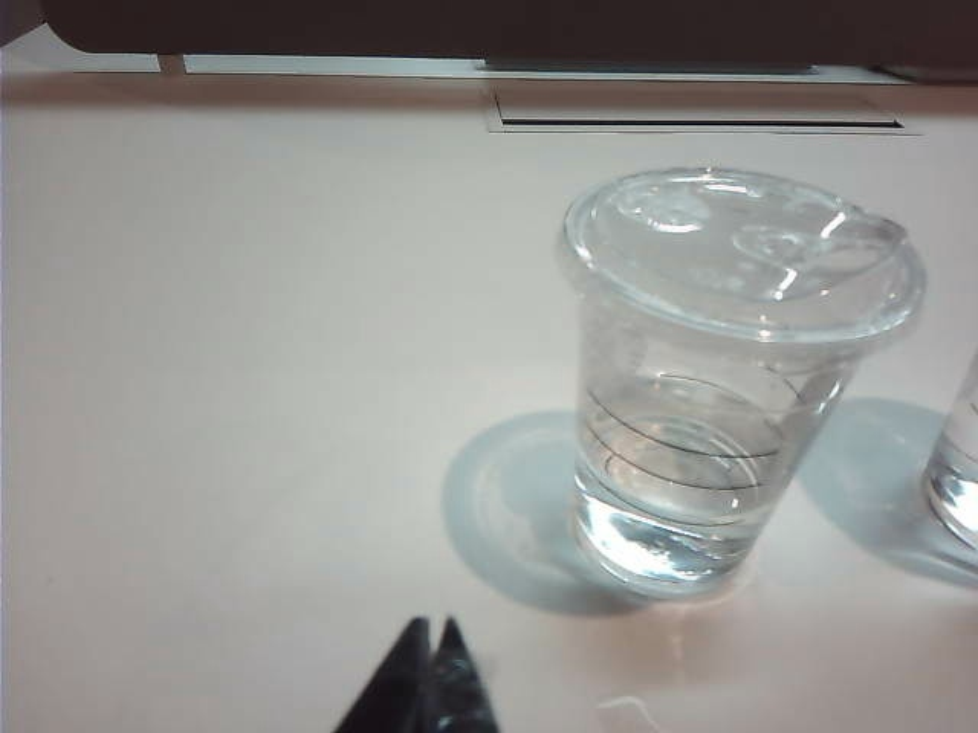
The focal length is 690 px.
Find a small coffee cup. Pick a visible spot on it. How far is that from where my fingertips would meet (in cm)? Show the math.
Where the fingertips would meet: pixel (434, 646), depth ≈ 9.5 cm
Small coffee cup: pixel (718, 397), depth ≈ 18.0 cm
Forward = object depth - fingertip depth = 18.0 - 9.5 = 8.5 cm
Right of the fingertips ≈ 6.5 cm
Down from the fingertips ≈ -3.0 cm
Distance = √(forward² + right² + down²) = √(8.5² + 6.5² + (-3.0)²) = 11.1 cm
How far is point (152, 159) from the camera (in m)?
0.52
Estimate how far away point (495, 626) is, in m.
0.23
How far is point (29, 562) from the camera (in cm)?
24.3
